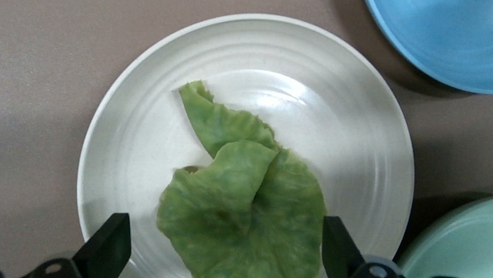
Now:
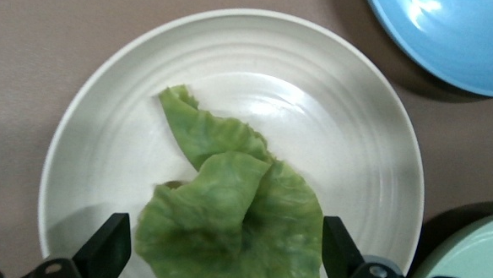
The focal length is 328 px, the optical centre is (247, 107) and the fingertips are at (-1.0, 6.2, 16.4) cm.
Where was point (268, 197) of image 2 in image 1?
[274, 181]
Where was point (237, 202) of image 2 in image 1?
[248, 185]
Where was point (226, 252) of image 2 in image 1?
[237, 228]
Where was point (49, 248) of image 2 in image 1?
[85, 222]
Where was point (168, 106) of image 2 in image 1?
[187, 99]
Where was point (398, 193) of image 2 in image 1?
[391, 179]
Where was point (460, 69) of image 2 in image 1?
[449, 68]
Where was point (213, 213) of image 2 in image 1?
[227, 194]
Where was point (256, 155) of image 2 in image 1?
[264, 143]
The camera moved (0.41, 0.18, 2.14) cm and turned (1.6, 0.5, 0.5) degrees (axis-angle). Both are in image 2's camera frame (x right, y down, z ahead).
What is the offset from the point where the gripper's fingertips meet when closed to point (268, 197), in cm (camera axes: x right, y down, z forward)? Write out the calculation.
In image 1: (274, 181)
Lens distortion: small
With the camera's turn undone = (274, 181) rotated by (-1.6, -0.5, -0.5) degrees = (272, 190)
Parallax in y = 190 − 197 = -7 px, too small to triangulate
Depth by eye ≈ 17.8 cm
Right of the camera = (x − centre x) × depth / focal length = (268 − 247) × 17.8 / 328 = 1.1 cm
Down from the camera = (y − centre y) × depth / focal length = (197 − 107) × 17.8 / 328 = 4.9 cm
Offset = (right, down, depth) − fingertips = (1.1, 4.9, 17.8) − (-1.0, 6.2, 16.4) = (2.1, -1.3, 1.4) cm
Is that point where the fingertips would close? maybe
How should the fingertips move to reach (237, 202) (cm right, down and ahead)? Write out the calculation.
In image 1: (248, 185)
Lens distortion: small
With the camera's turn undone = (248, 185) rotated by (-1.6, -0.5, -0.5) degrees = (246, 195)
Parallax in x = 246 − 237 = 9 px, too small to triangulate
Depth by eye ≈ 16.5 cm
Right of the camera = (x − centre x) × depth / focal length = (237 − 247) × 16.5 / 328 = -0.5 cm
Down from the camera = (y − centre y) × depth / focal length = (202 − 107) × 16.5 / 328 = 4.8 cm
Offset = (right, down, depth) − fingertips = (-0.5, 4.8, 16.5) − (-1.0, 6.2, 16.4) = (0.5, -1.4, 0.1) cm
Is that point where the fingertips would close? maybe
